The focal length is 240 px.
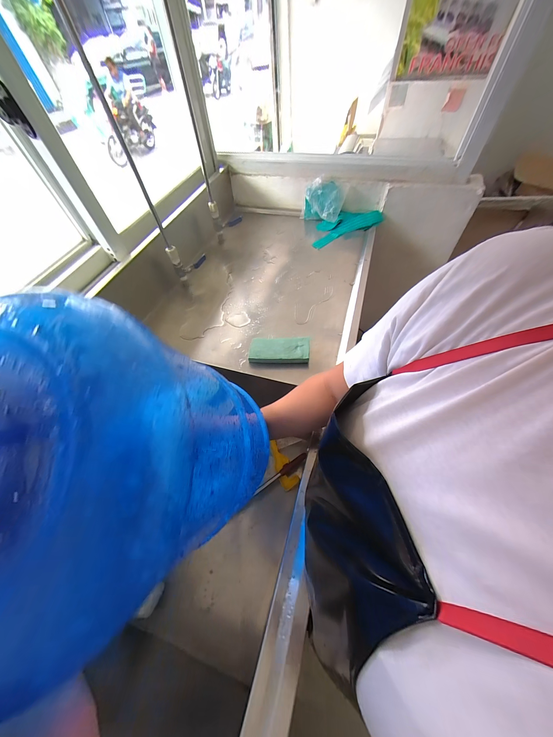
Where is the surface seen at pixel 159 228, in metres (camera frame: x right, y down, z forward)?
(-0.303, -0.360, 0.630)

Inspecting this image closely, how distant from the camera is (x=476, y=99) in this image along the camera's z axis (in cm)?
112.2

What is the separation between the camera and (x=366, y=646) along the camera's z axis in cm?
15.6

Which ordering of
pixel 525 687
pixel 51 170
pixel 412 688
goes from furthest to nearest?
1. pixel 51 170
2. pixel 412 688
3. pixel 525 687

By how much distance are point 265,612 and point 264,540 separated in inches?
6.07

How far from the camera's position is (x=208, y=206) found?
0.79 meters

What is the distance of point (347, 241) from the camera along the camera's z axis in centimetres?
87.6

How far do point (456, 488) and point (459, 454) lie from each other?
20mm

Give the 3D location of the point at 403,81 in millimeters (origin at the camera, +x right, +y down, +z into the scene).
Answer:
(556, -1262, 1074)

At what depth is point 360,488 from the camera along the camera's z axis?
20.3cm

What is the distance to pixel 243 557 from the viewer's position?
2.274 feet

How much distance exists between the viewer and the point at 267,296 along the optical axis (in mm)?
727

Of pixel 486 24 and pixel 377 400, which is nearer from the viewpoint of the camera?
pixel 377 400

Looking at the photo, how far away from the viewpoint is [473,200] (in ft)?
2.58

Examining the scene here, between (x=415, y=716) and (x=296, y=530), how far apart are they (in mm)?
302

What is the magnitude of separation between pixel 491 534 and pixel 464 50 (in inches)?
70.57

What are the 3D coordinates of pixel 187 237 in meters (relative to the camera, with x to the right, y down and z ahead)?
(-0.318, -0.465, 0.868)

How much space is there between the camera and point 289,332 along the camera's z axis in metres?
0.65

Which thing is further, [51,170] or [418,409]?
[51,170]

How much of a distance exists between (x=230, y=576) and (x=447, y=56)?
210.5 cm

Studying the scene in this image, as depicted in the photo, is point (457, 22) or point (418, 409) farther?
point (457, 22)

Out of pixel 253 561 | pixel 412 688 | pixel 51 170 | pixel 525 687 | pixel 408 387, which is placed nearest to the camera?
pixel 525 687

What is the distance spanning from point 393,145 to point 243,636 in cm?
200.6
